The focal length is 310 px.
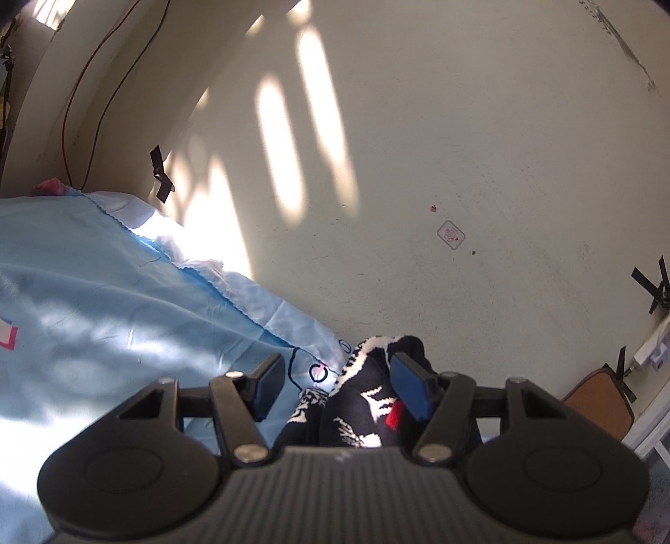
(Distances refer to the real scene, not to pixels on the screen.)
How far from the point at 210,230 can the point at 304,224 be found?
12.7 cm

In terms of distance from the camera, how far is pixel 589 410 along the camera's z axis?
0.41m

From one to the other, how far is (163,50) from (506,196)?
0.51 meters

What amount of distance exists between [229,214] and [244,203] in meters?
0.03

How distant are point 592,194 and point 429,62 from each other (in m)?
0.29

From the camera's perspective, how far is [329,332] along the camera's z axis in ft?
1.24

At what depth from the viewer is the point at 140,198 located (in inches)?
14.24

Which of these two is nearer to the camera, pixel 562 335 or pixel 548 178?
pixel 548 178

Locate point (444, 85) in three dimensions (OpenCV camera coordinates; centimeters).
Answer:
(12.0, -23.9, 30.1)

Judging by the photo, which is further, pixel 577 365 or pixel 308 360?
pixel 577 365

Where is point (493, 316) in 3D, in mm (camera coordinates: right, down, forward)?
(206, 41, 390)

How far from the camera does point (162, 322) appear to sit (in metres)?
0.22

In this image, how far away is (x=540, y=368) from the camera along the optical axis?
412 millimetres

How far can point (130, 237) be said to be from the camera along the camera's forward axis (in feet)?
0.94

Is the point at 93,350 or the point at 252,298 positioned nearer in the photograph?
the point at 93,350

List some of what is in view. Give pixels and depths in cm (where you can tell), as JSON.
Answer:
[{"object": "black-and-white patterned garment", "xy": [359, 401]}, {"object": "pale blue sheet", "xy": [104, 301], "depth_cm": 18.8}, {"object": "cream wall", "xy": [418, 146], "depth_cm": 32.9}]

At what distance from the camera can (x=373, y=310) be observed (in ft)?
1.31

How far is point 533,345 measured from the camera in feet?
1.31
